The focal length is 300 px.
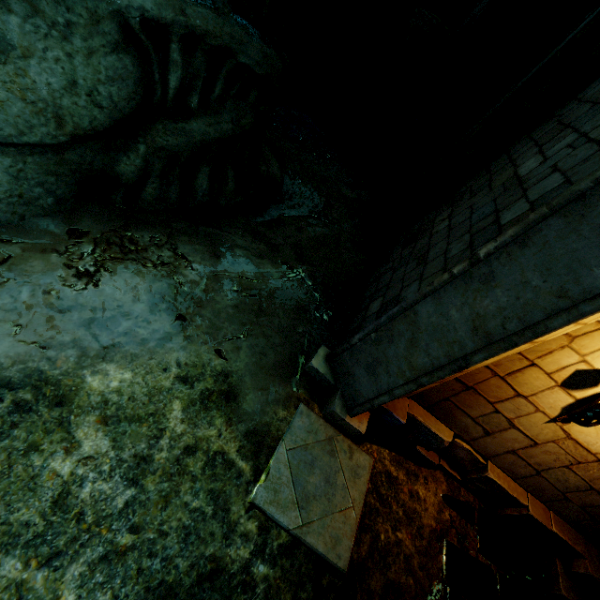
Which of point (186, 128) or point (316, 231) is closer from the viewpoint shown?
point (186, 128)

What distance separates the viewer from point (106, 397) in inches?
102

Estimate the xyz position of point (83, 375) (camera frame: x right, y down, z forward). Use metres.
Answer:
(-1.87, 0.65, 2.59)

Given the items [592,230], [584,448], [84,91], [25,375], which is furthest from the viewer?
[584,448]

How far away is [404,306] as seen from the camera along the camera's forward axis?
9.77 ft

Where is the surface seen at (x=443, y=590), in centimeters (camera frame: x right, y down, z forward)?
(154, 311, 322)

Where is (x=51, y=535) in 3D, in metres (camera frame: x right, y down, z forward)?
(-1.67, 1.59, 2.02)

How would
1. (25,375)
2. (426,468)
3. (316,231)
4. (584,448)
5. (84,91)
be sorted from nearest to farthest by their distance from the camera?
(25,375) < (84,91) < (584,448) < (426,468) < (316,231)

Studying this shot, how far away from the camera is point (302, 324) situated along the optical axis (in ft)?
13.6

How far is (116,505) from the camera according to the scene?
2.25 metres

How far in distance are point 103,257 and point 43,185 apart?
3.00 feet

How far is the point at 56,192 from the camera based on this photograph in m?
3.21

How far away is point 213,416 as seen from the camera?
9.59 ft

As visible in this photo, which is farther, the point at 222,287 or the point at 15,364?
the point at 222,287

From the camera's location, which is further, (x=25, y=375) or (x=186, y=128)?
(x=186, y=128)

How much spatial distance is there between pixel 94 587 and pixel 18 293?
7.71 ft

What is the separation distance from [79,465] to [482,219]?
4.79m

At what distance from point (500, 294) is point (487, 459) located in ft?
8.52

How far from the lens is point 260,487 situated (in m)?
2.77

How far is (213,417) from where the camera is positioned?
2.92 metres

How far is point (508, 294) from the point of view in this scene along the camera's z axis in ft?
7.55

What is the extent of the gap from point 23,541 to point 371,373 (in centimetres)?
299

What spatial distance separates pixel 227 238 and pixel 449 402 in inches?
144
